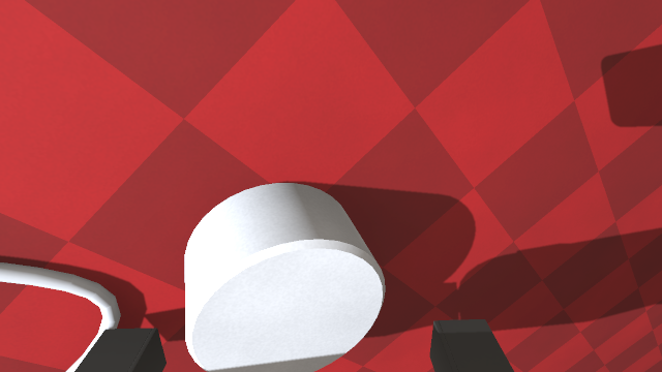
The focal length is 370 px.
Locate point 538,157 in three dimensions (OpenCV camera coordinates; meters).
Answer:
(0.077, -0.011, 0.137)

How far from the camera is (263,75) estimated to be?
89 millimetres

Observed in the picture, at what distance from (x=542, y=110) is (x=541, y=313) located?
0.445 feet

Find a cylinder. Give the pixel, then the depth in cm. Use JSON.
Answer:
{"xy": [278, 282], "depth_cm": 8.6}

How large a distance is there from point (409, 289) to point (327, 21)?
4.39 inches

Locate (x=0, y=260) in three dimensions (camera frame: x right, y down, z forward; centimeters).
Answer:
(-8.2, 1.9, 9.2)

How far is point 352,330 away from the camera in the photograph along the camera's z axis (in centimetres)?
10.6

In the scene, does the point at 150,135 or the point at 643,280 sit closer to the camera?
the point at 150,135

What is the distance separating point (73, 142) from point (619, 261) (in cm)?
25.6

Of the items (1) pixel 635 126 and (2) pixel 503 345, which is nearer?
(1) pixel 635 126

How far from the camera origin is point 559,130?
0.438 feet

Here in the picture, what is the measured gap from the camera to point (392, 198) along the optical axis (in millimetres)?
124

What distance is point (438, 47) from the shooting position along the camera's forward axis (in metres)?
0.100

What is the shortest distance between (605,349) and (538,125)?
243mm

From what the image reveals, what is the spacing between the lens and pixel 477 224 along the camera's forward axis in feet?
0.480

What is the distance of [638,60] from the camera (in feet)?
0.420

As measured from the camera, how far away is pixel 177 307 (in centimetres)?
11.8

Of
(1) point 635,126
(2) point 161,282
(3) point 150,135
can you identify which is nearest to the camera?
(3) point 150,135
